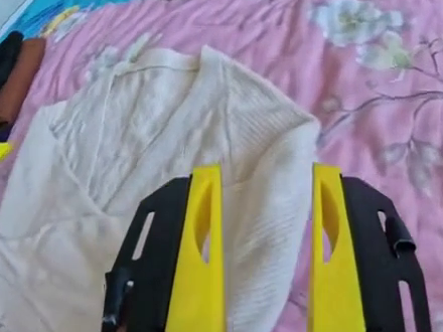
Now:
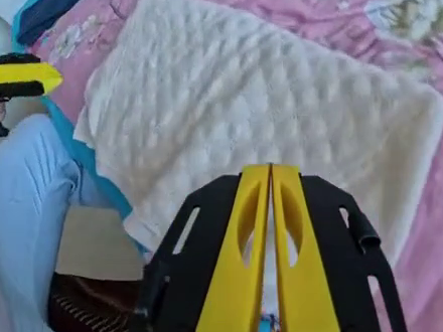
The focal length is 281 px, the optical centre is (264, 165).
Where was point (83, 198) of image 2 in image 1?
out of view
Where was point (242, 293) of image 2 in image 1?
moved
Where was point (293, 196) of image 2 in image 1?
moved
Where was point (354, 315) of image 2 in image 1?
on the gripper
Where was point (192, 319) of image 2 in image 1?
on the gripper
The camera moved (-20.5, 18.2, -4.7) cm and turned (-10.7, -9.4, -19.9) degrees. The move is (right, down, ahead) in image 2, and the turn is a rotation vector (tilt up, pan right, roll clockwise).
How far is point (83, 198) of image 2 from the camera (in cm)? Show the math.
Match in image 1: out of view, so can't triangulate
Estimated depth: about 57.1 cm
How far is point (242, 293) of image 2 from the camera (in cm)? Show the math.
Match in image 1: it moved, so can't triangulate
Estimated depth: about 6.8 cm
